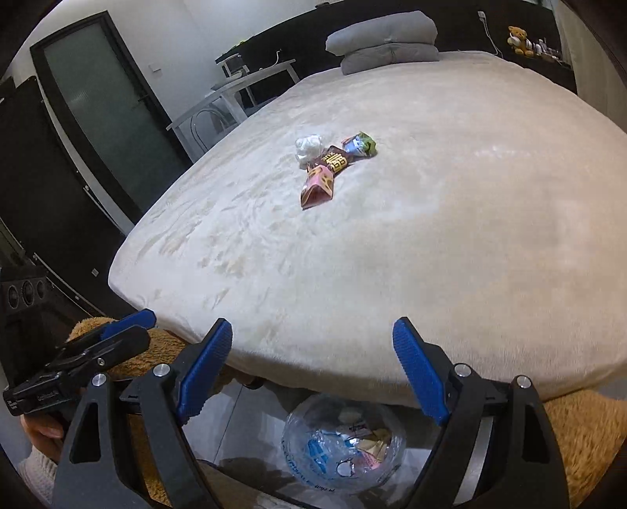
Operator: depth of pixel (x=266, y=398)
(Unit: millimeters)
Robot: About 636 millimeters.
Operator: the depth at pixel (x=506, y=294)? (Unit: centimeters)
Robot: 13.9 centimeters, roughly.
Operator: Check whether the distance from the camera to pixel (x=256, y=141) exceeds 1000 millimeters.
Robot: No
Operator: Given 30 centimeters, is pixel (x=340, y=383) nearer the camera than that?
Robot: Yes
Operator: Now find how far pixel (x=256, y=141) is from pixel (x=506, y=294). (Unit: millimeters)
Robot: ~637 millimeters
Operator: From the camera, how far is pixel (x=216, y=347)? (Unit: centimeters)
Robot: It's 9.2 centimeters away.
